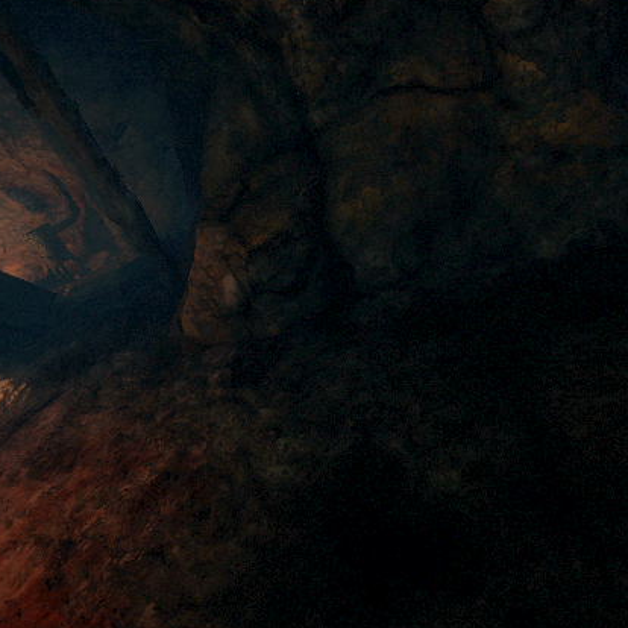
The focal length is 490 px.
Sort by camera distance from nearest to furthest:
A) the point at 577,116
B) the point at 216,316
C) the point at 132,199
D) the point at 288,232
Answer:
the point at 577,116 < the point at 288,232 < the point at 216,316 < the point at 132,199

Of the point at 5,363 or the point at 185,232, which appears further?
the point at 185,232

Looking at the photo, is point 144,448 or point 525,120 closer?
point 525,120

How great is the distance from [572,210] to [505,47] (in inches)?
54.9

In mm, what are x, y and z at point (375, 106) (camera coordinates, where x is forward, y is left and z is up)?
(4451, -602, 2014)

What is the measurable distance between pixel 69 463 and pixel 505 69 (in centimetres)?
507

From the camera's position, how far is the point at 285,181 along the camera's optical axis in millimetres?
4812

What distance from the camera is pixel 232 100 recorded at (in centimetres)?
581

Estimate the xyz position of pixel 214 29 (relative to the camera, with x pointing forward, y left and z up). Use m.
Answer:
(5.13, 1.08, 3.14)

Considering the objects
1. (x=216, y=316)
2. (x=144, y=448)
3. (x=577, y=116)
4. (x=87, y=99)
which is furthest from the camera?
(x=87, y=99)

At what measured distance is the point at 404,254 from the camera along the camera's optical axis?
4589mm

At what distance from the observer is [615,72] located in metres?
3.81

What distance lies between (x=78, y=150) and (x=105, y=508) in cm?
448

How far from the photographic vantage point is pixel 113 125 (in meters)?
9.68

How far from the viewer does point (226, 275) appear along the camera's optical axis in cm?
474

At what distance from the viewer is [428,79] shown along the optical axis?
431 cm

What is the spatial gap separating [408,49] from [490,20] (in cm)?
106

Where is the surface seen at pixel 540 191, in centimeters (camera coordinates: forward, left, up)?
(371, -186, 101)

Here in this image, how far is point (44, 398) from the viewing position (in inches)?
251

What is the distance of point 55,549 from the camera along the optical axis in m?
3.78

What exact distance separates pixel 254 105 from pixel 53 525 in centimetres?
451

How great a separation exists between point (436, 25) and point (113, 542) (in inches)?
192

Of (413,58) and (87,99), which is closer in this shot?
(413,58)
